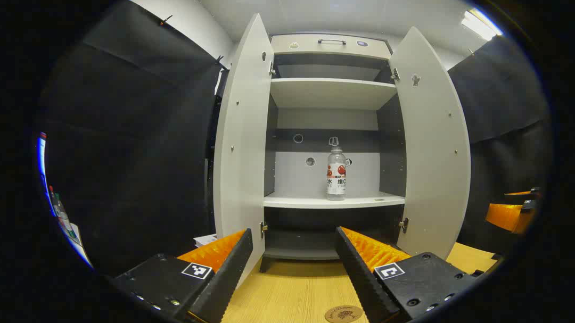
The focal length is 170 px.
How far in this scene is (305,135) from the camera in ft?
2.432

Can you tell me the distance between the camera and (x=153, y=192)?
644 millimetres

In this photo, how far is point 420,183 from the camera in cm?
36.1

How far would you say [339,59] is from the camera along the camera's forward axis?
0.536 meters

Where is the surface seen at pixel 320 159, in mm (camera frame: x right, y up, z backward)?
(145, 7, -730)

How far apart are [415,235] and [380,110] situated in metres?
0.596

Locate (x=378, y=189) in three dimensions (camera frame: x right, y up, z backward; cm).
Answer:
(41.4, -14.8, -68.9)

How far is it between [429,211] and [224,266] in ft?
1.500

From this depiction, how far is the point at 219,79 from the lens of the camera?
1156 millimetres

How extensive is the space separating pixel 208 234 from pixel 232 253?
111.3cm

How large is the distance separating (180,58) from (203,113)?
47.3 centimetres

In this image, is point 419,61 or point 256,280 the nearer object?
point 419,61

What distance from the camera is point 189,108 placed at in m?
0.879

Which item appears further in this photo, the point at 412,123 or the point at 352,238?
the point at 412,123

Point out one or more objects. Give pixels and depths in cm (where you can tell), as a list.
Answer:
- round brown coaster [343,313]
- wooden table [296,290]
- clear bottle [336,175]
- white cabinet [331,93]: 58.3 cm

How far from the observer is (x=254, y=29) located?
0.976 ft

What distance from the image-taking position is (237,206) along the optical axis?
0.968ft

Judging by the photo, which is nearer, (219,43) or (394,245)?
(394,245)
